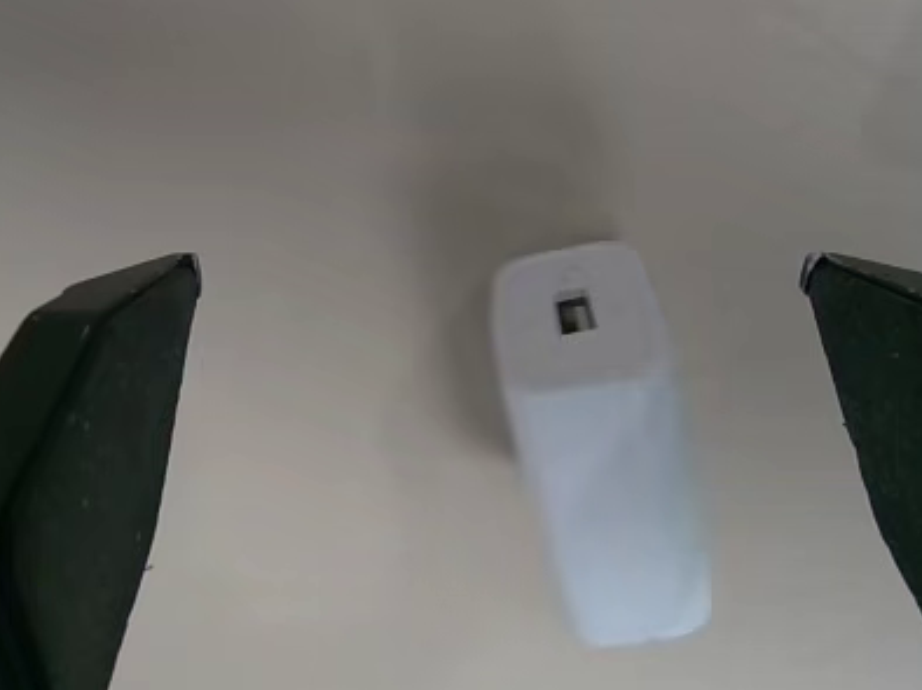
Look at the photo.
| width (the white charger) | 2 cm |
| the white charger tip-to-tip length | 6 cm |
